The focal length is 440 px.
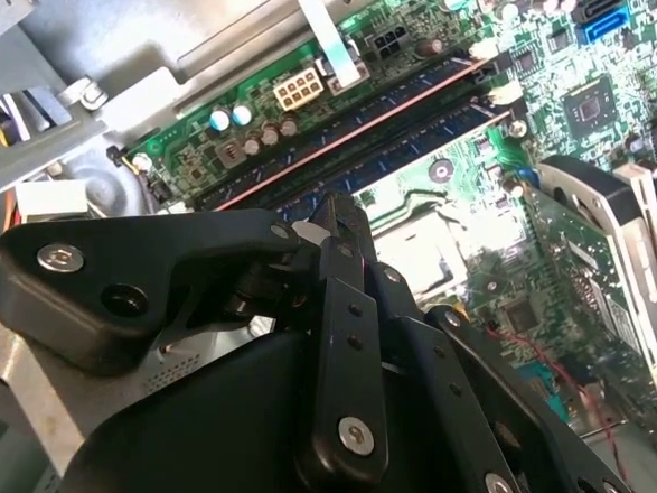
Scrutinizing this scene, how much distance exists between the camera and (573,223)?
0.565 ft

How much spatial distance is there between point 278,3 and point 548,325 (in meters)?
0.226

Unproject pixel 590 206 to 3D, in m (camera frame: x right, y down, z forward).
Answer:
(0.096, -0.015, 0.161)

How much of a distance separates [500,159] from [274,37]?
0.118 meters

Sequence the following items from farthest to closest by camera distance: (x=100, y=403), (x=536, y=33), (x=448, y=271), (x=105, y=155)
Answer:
(x=448, y=271) → (x=105, y=155) → (x=536, y=33) → (x=100, y=403)

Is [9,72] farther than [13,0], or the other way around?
[9,72]

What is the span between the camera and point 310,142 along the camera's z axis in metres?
0.182

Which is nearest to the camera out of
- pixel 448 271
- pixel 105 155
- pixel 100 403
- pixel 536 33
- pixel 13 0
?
pixel 100 403

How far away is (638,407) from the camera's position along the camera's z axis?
0.226 m

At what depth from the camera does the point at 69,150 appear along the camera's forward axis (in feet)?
0.543

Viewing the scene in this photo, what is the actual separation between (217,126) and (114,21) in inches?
2.54

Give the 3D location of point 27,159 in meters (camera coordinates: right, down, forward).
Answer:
(-0.100, -0.029, 0.144)

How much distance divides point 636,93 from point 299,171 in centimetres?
15.7

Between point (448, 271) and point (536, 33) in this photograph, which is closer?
point (536, 33)

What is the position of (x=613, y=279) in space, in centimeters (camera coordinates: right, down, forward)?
(10.6, 1.2, 16.5)

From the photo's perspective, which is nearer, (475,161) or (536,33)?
(536,33)

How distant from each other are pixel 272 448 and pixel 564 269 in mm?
194

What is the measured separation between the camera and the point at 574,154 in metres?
0.212

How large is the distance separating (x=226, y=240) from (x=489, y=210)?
0.164 meters

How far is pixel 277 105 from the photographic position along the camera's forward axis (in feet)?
0.622

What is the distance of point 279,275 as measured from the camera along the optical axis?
0.108m

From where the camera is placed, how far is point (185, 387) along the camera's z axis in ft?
0.215

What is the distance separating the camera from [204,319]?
10.0 centimetres
